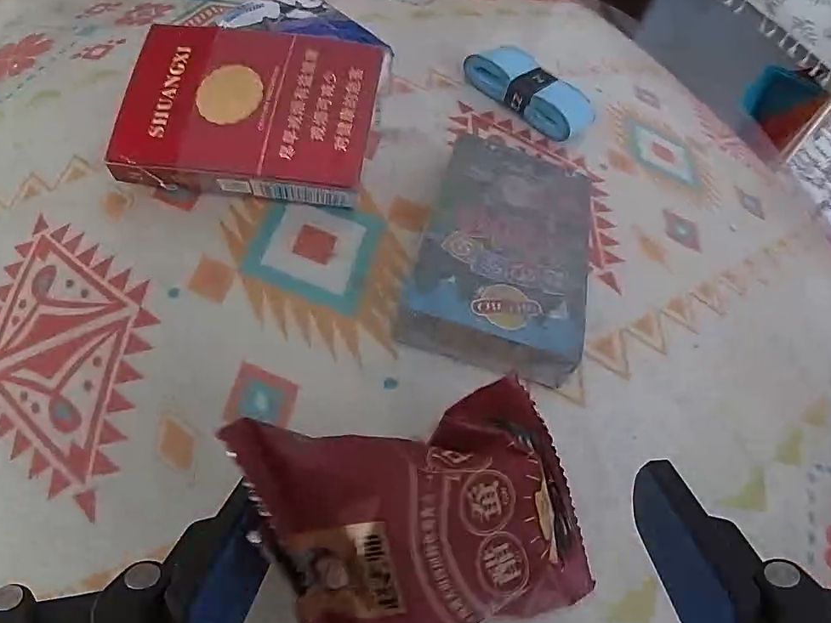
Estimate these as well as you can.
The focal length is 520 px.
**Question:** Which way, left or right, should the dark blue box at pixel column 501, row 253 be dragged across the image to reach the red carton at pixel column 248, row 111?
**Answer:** left

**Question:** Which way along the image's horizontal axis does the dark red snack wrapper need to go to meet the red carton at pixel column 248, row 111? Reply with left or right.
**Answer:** left

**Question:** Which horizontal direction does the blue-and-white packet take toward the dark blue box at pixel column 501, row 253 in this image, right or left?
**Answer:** right

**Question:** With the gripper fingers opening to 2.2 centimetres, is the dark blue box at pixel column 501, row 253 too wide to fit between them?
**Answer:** Yes

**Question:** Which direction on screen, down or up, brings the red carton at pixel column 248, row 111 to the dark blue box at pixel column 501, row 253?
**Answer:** down

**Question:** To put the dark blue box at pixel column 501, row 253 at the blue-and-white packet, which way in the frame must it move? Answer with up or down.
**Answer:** up

